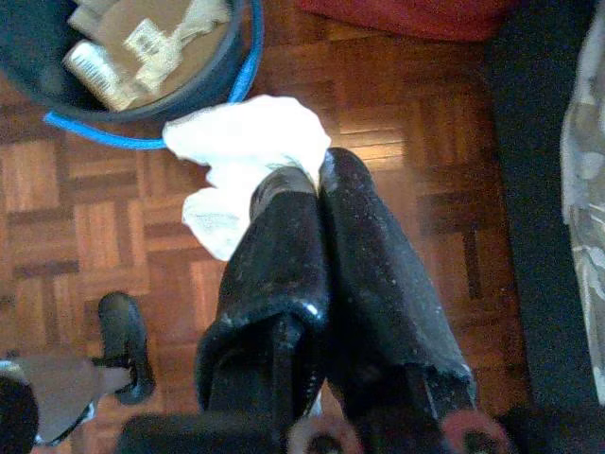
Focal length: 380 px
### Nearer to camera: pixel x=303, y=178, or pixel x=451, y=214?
pixel x=303, y=178

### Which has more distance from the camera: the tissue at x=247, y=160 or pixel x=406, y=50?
pixel x=406, y=50

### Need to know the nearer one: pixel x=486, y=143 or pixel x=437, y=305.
pixel x=437, y=305

